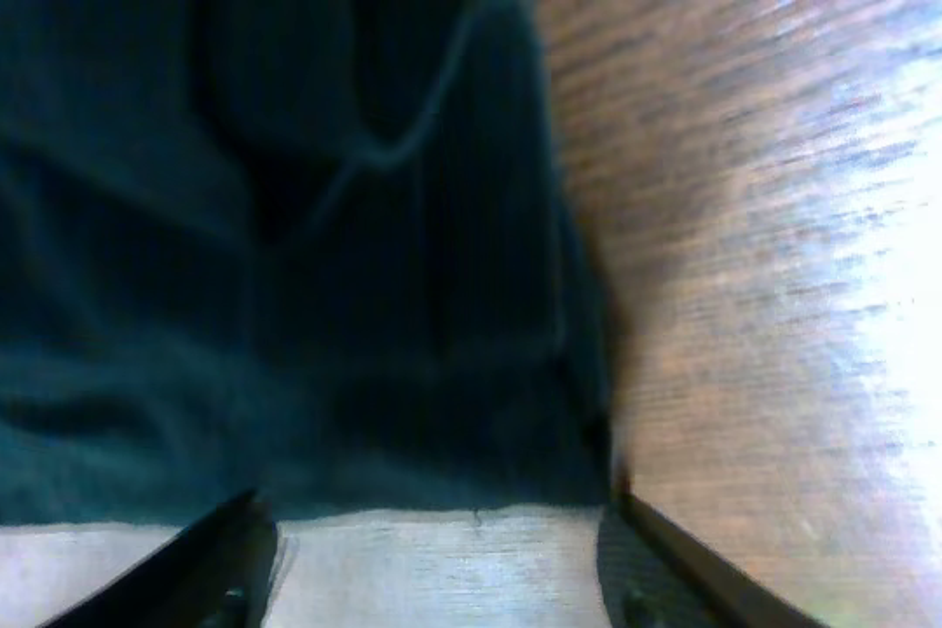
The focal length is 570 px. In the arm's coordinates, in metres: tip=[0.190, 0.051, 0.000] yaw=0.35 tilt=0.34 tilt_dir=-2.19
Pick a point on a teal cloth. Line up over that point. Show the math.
Teal cloth: pixel (239, 286)
Where the gripper would land: (446, 483)
Gap right in the image ≈ -0.034 m
Gap up in the image ≈ 0.035 m
Image right, in the arm's axes = (cos(yaw), sin(yaw)) = (cos(0.35), sin(0.35)) = (0.939, 0.343)
Image up, in the arm's axes = (-sin(yaw), cos(yaw)) = (-0.343, 0.939)
Move = gap right * image right + gap up * image up = -0.034 * (0.939, 0.343) + 0.035 * (-0.343, 0.939) = (-0.044, 0.021) m
Goal = tip + move = (0.190, 0.051) + (-0.044, 0.021) = (0.146, 0.072) m
Distance to move = sqrt((-0.044)^2 + 0.021^2) = 0.049 m
Lined up already (within 0.02 m)? 0.049 >= 0.02, so no
